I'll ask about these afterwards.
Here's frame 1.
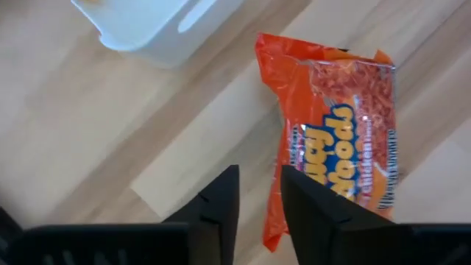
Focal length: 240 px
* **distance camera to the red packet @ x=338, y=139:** 16.9 cm.
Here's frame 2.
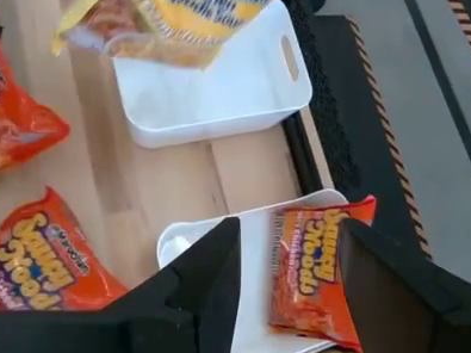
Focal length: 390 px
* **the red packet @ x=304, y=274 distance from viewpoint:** 37.9 cm.
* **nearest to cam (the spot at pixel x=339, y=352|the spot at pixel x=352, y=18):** The spot at pixel x=339, y=352.
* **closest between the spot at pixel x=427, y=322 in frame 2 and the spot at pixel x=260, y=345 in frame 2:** The spot at pixel x=427, y=322 in frame 2.
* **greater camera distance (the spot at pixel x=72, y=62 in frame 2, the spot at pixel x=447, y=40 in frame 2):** The spot at pixel x=447, y=40 in frame 2.
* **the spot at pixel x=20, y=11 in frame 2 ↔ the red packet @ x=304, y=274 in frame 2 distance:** 41.3 cm.
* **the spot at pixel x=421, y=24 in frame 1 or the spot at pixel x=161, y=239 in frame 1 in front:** The spot at pixel x=161, y=239 in frame 1.
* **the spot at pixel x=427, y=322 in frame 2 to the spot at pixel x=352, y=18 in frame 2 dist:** 189.1 cm.
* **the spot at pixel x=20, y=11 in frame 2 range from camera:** 42.4 cm.
